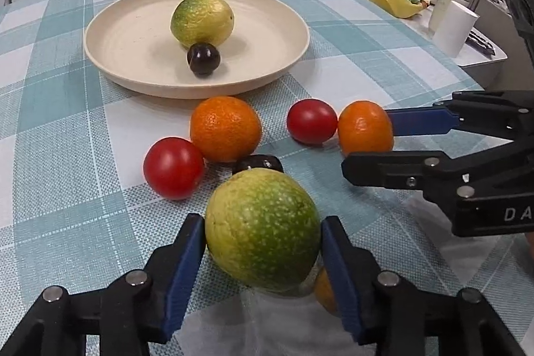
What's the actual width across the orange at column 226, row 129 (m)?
Probably around 0.040 m.
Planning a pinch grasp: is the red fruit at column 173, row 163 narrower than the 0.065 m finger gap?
yes
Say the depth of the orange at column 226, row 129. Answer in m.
0.155 m, roughly.
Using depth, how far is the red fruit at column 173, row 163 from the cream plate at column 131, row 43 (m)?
Close to 0.168 m.
